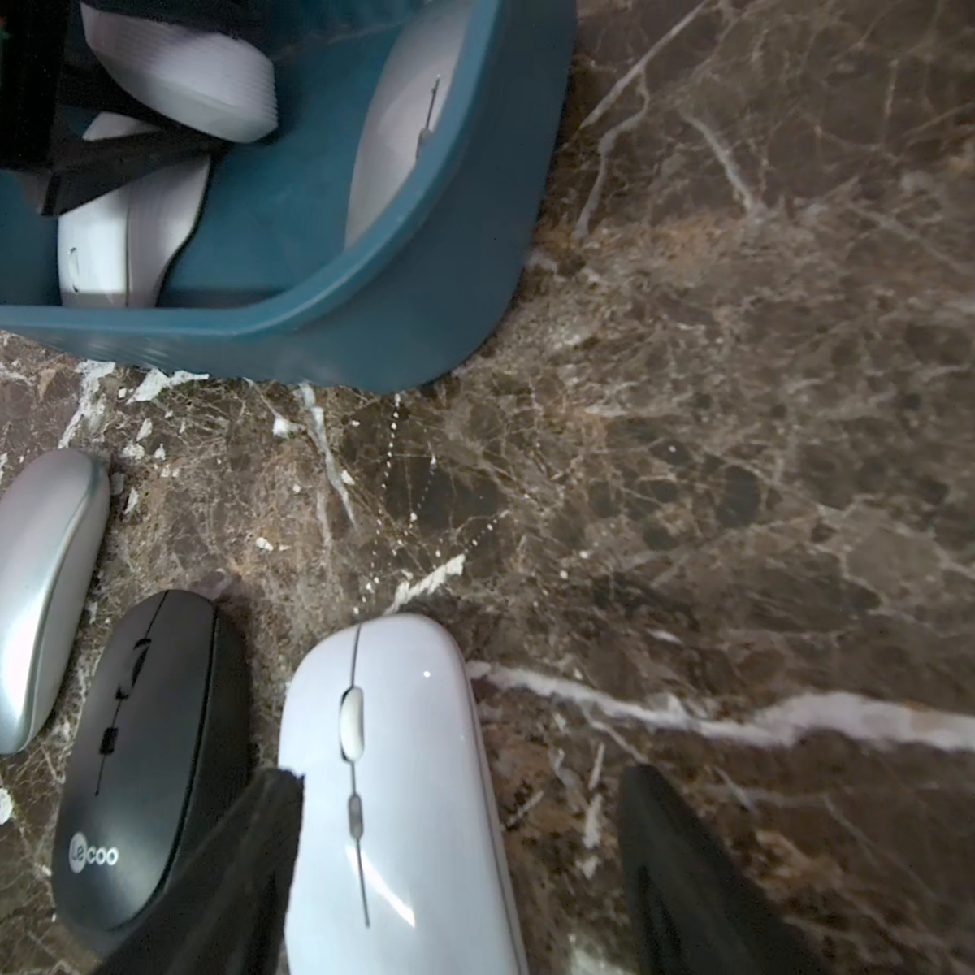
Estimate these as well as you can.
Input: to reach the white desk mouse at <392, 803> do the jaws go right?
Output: Nope.
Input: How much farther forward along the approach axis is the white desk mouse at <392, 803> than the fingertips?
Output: 0.018 m.
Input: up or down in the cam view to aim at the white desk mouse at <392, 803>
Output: Down.
